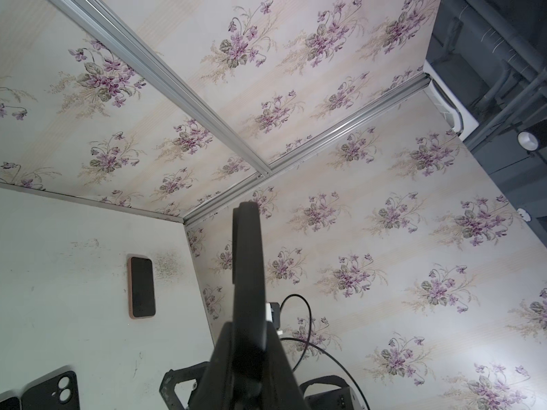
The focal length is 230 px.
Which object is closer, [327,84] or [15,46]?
[15,46]

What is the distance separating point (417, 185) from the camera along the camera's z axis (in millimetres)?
754

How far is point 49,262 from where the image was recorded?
41.5 cm

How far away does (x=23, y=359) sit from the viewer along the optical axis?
331 mm

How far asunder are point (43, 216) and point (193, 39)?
0.460m

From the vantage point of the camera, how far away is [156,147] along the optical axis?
22.32 inches

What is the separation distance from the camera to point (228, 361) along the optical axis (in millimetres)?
71

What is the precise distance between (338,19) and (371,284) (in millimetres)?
663

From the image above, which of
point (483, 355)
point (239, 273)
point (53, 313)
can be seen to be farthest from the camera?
point (483, 355)

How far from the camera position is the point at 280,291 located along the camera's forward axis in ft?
2.680

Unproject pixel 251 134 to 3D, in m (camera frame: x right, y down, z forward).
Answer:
(-0.070, -0.200, 0.685)

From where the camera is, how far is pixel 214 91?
0.510 m

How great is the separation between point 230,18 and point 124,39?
19.0 centimetres

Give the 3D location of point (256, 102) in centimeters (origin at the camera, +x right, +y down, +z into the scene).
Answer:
(-4.8, -25.0, 59.4)

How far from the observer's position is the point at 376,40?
0.593 m

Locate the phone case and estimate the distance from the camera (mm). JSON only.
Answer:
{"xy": [52, 394], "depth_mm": 347}

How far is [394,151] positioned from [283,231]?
0.438m
